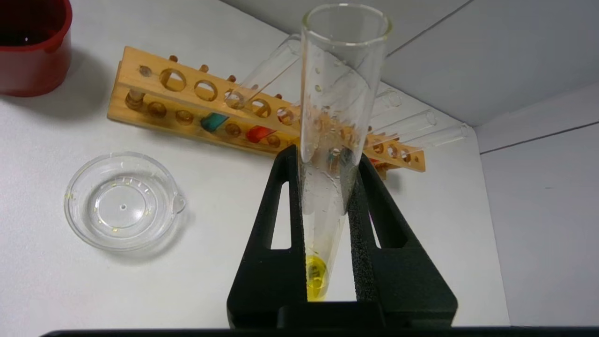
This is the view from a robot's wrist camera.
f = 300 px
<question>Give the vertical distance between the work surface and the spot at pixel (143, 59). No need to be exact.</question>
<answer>89 mm.</answer>
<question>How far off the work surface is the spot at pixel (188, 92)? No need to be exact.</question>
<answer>88 mm.</answer>
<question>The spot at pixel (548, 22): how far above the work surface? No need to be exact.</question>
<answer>250 mm.</answer>
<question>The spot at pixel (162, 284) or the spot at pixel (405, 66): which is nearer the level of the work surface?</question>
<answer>The spot at pixel (162, 284).</answer>
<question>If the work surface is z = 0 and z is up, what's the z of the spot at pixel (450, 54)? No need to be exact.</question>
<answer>123 mm.</answer>
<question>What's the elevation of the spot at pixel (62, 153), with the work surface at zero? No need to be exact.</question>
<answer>0 mm.</answer>
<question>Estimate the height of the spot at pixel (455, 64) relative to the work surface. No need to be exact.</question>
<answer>115 mm.</answer>
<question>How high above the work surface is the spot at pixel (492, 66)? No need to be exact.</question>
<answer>151 mm.</answer>
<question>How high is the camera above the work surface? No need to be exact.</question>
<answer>345 mm.</answer>
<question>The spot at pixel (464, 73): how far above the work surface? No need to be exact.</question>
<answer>109 mm.</answer>
